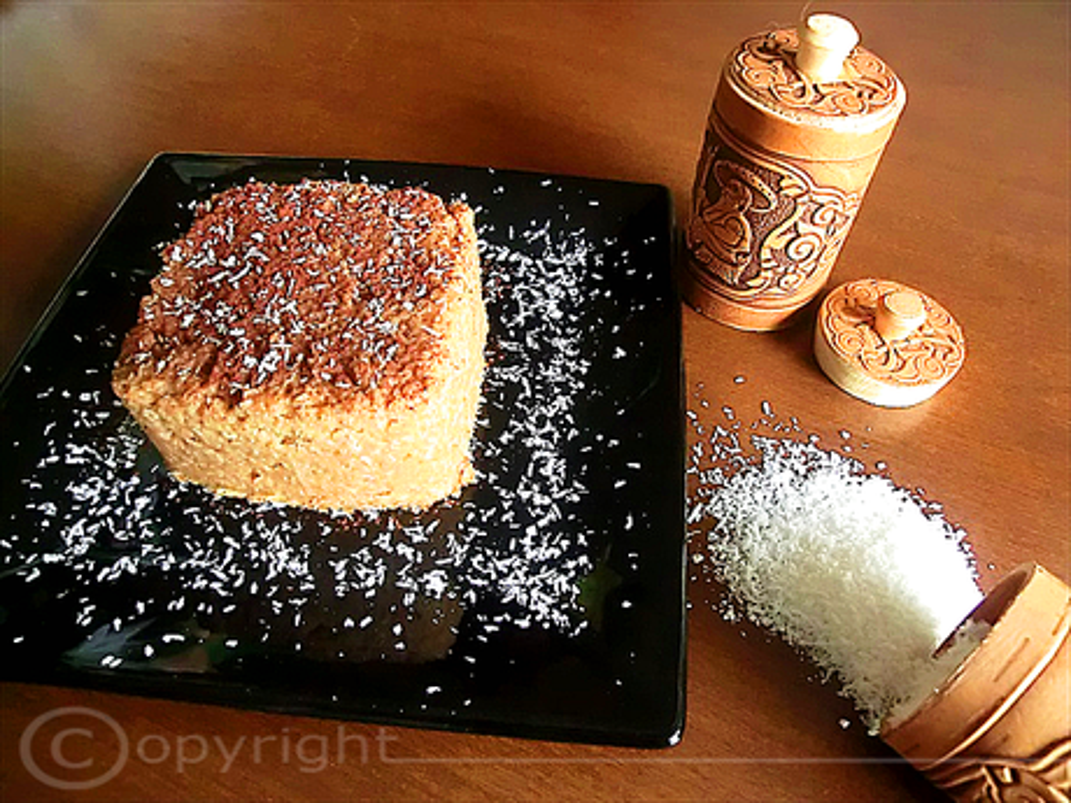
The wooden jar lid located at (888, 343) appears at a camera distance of 40.1 centimetres.
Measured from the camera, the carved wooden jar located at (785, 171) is 36.9 centimetres away.
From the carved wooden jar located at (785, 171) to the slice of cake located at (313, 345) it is 14.4 centimetres.
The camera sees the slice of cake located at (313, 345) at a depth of 35.0 centimetres.
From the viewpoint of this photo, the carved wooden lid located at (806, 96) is 36.0 centimetres away.
